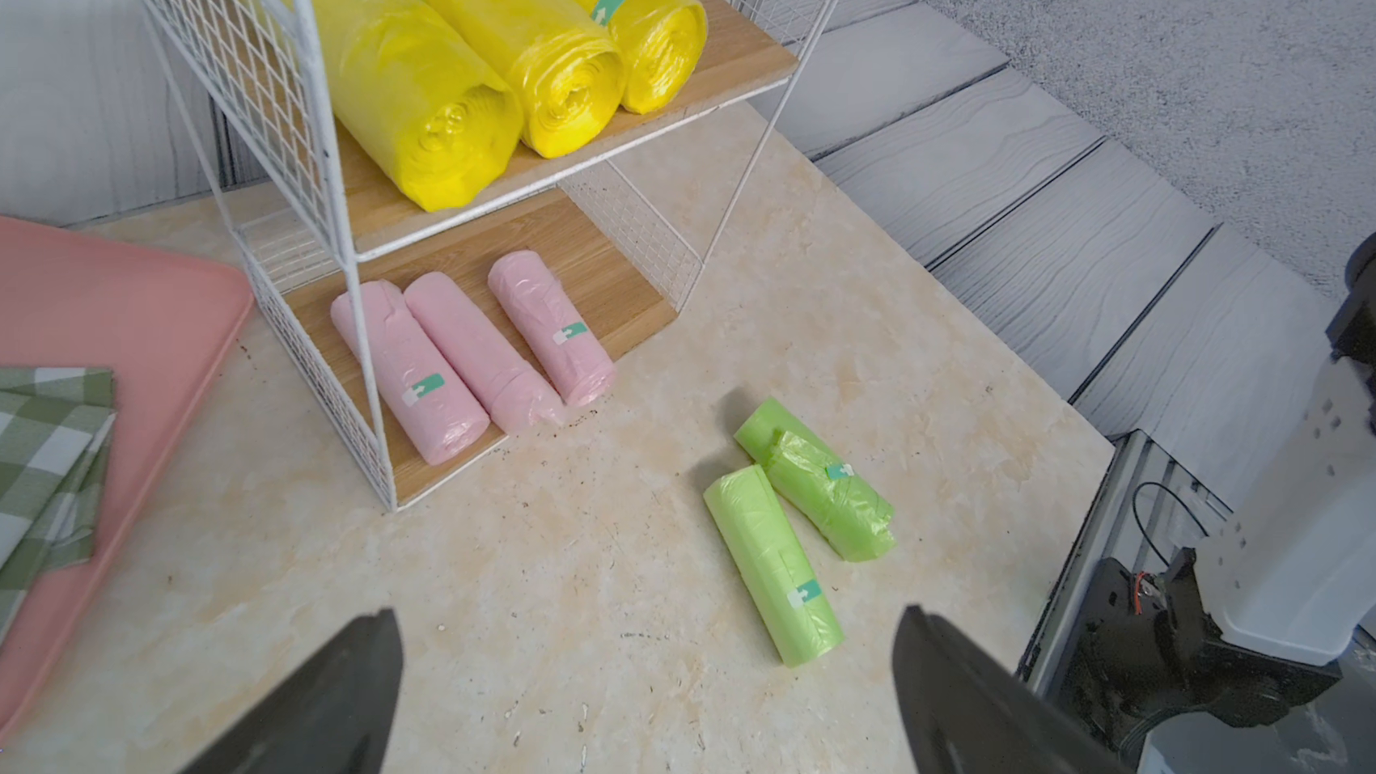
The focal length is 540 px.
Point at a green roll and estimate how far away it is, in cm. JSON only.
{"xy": [739, 498], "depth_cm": 40.9}
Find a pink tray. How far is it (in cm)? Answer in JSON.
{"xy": [114, 319], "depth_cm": 38.3}
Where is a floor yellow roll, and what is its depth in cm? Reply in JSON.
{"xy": [653, 19], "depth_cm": 23.8}
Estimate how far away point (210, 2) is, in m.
0.186
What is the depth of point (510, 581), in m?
0.370
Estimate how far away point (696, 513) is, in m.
0.435
